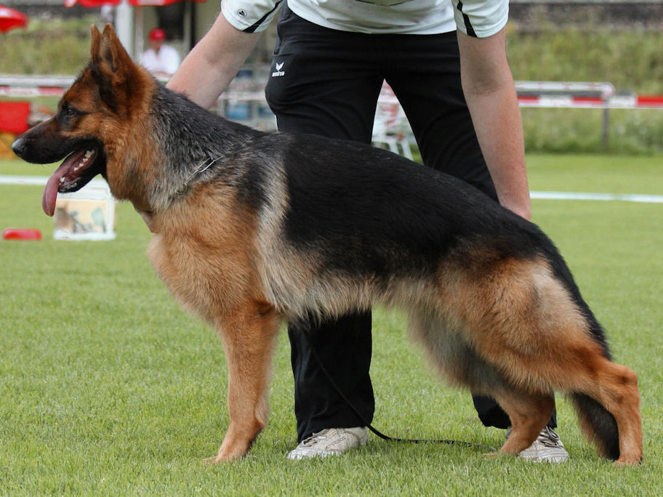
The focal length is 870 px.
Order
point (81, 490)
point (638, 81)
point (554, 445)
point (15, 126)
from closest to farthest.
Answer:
1. point (81, 490)
2. point (554, 445)
3. point (15, 126)
4. point (638, 81)

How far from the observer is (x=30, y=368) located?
4.42 metres

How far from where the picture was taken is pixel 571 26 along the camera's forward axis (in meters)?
25.8

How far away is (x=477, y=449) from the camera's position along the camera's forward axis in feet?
11.7

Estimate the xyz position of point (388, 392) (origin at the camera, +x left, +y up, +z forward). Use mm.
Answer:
(-286, -723, 4344)

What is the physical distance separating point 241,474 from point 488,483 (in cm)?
86

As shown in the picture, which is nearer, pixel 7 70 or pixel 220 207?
pixel 220 207

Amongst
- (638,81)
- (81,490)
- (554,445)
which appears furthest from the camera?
(638,81)

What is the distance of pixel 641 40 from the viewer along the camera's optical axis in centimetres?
2477

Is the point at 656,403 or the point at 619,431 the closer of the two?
the point at 619,431

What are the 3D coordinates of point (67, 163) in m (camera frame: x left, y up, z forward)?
(1.00, 0.32, 3.29)

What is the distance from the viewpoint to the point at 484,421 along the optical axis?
3.87 m

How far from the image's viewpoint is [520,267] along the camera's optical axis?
3.18 meters

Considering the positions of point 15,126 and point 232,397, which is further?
point 15,126

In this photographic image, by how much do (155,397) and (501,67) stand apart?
215cm

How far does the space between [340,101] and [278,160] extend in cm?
49

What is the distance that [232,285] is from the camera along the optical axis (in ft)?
10.5

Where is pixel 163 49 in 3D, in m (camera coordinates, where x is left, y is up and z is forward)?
(3.41, 4.05, 17.58)

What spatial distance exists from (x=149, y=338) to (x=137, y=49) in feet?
50.7

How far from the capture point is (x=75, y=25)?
28.0 metres

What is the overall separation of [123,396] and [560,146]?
19.1 meters

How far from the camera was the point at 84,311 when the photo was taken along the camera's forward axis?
5.75 m

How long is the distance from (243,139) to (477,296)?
1.11 metres
